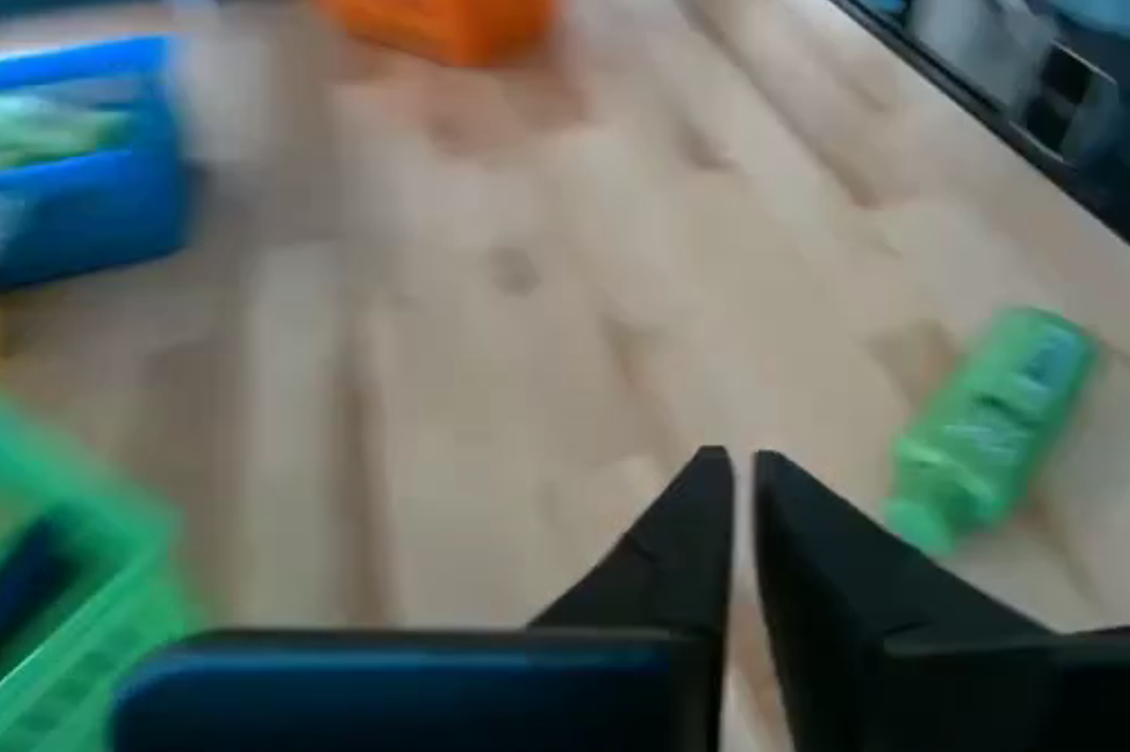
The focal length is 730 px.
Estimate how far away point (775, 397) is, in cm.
26.6
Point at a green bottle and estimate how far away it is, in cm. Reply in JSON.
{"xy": [970, 453], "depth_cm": 21.9}
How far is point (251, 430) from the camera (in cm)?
26.3
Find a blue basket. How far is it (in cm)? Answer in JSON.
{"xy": [110, 213], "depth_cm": 29.9}
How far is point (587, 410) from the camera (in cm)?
26.5
